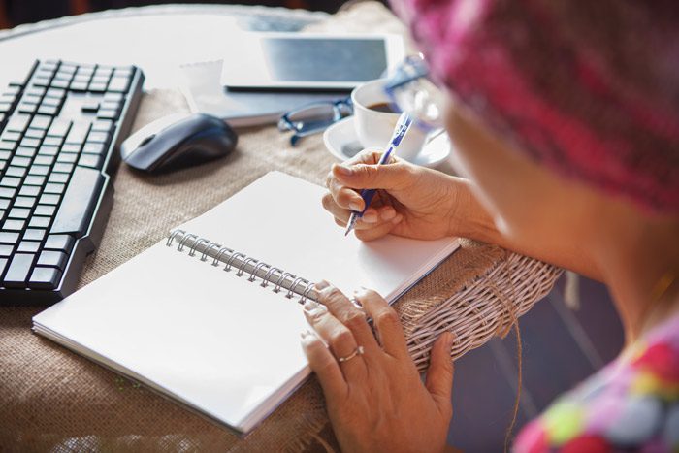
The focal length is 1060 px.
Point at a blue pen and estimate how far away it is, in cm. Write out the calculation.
Position in the image: (382, 161)
Endpoints: (345, 235), (407, 114)
Apparent size = √((407 - 345)² + (235 - 114)²) = 136 px
Physical size ≈ 12.7 cm
Depth = focal length × physical size / apparent size = 1060 × 12.7 / 136 = 99.0 cm
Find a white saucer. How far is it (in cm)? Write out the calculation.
Position in the image: (351, 145)
Endpoints: (323, 137), (449, 153)
Apparent size = √((449 - 323)² + (153 - 137)²) = 127 px
Physical size ≈ 13.2 cm
Depth = focal length × physical size / apparent size = 1060 × 13.2 / 127 = 110.2 cm
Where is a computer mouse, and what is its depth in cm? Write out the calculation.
Position in the image: (177, 143)
Endpoints: (120, 153), (235, 133)
Apparent size = √((235 - 120)² + (153 - 133)²) = 117 px
Physical size ≈ 11.9 cm
Depth = focal length × physical size / apparent size = 1060 × 11.9 / 117 = 107.8 cm
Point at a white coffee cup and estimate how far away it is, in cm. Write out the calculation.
Position in the image: (381, 121)
Endpoints: (353, 90), (414, 159)
Apparent size = √((414 - 353)² + (159 - 90)²) = 92 px
Physical size ≈ 9.2 cm
Depth = focal length × physical size / apparent size = 1060 × 9.2 / 92 = 106.0 cm
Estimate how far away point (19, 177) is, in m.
0.996
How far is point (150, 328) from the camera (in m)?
0.870
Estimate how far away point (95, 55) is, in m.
1.312
